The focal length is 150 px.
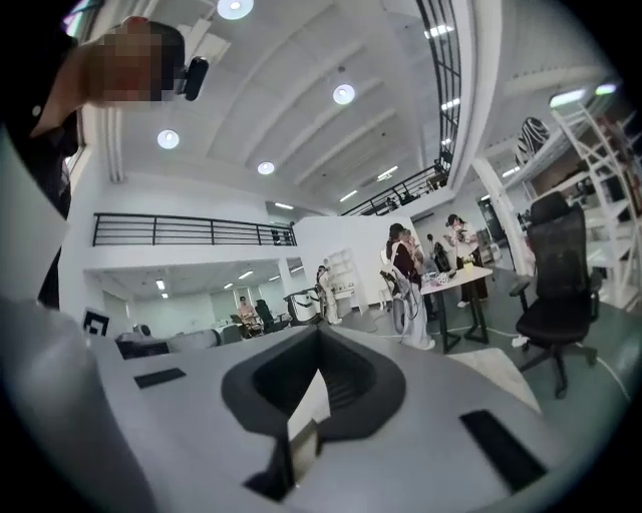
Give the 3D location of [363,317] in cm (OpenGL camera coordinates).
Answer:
(100.2, -160.3, -347.4)

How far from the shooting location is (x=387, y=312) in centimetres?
322.1

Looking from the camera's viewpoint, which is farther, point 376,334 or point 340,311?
point 340,311

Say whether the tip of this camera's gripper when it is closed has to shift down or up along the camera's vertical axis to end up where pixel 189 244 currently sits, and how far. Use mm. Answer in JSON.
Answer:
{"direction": "up", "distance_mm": 214}

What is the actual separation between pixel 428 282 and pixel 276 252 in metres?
4.346

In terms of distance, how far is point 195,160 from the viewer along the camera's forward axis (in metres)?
3.614

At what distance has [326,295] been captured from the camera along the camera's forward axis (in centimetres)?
377.1

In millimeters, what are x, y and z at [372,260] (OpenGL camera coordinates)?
(1398, -231, -4116)

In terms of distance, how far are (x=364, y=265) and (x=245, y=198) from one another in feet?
15.151

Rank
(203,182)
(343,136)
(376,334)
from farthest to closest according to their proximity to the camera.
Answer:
(343,136), (203,182), (376,334)

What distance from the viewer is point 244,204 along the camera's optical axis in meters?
4.851

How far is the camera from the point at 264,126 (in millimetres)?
3704

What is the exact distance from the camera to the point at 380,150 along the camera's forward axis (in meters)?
5.823

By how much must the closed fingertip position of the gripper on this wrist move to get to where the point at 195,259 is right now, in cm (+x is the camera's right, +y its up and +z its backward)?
(-297.9, -11.7, -282.9)

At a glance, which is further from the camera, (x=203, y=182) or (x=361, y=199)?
(x=361, y=199)

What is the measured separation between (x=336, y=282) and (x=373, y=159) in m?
5.927

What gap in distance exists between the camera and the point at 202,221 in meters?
3.552

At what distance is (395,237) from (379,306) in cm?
289.0

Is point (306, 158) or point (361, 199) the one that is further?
point (361, 199)

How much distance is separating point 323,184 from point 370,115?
395.8 cm

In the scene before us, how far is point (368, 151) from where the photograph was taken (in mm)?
5811

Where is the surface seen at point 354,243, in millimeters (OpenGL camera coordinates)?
(932, 229, -4361)

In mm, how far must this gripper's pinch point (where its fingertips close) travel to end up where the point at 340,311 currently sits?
4291

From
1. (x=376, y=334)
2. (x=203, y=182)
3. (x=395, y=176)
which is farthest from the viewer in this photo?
(x=395, y=176)

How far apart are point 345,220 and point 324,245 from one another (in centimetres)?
106.5

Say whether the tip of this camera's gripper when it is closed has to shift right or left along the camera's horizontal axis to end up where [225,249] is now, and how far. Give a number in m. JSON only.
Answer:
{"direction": "left", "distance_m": 2.565}

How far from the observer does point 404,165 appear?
274.12 inches
